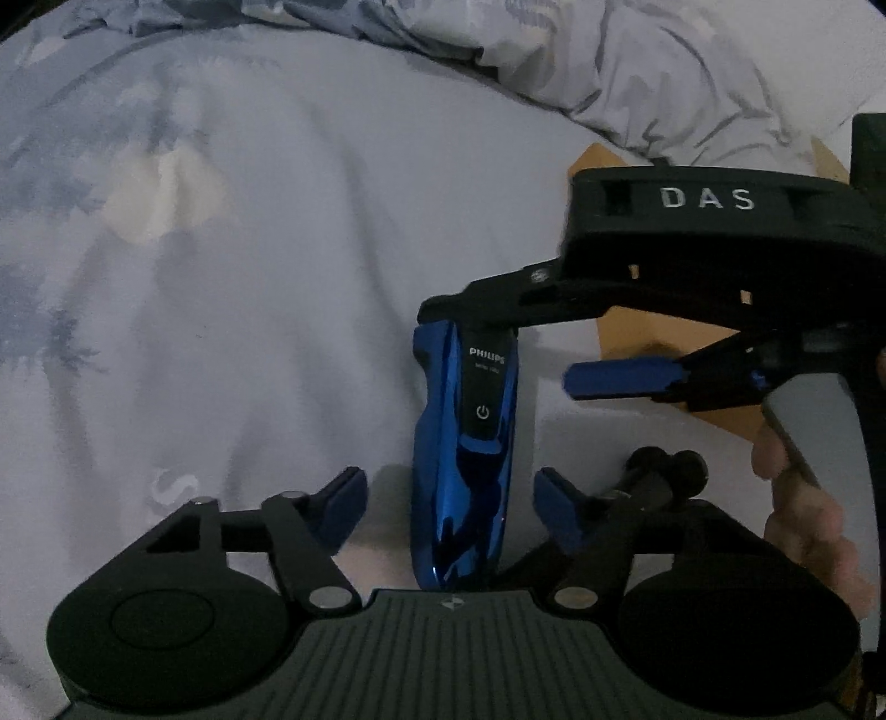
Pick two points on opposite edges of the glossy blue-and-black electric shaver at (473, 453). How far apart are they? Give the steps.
True span ≈ 3.9 cm
Opposite edges: (413, 452), (511, 454)
Span in pixels = √((511 − 413)² + (454 − 452)²) = 98 px
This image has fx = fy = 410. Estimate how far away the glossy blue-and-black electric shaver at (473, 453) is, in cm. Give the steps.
Depth = focal length × true span / span in pixels = 410 × 3.9 / 98 = 16.3 cm
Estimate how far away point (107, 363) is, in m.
0.125
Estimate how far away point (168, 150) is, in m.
0.175
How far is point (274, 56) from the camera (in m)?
0.258
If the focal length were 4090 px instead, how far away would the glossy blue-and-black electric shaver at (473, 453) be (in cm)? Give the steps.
Depth = focal length × true span / span in pixels = 4090 × 3.9 / 98 = 162.8 cm
